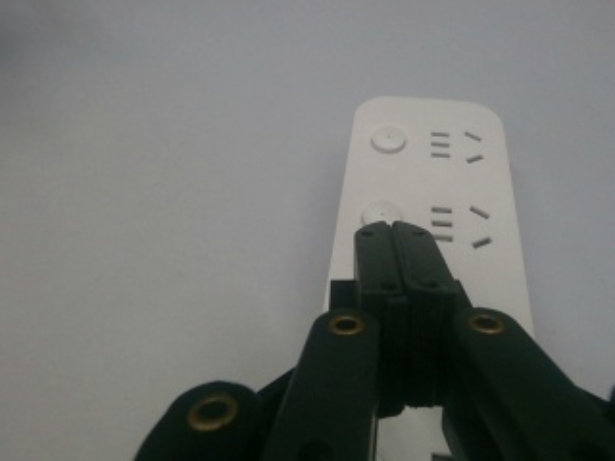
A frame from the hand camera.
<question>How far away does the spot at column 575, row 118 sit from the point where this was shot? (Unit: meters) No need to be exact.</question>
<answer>About 0.23 meters</answer>
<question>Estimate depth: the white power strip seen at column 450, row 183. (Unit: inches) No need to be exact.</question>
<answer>About 6 inches</answer>
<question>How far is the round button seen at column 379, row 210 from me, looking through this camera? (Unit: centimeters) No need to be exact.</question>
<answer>About 16 centimeters</answer>
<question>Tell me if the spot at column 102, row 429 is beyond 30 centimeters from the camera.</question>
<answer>Nope</answer>
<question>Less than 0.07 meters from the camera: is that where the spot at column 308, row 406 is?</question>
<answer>Yep</answer>
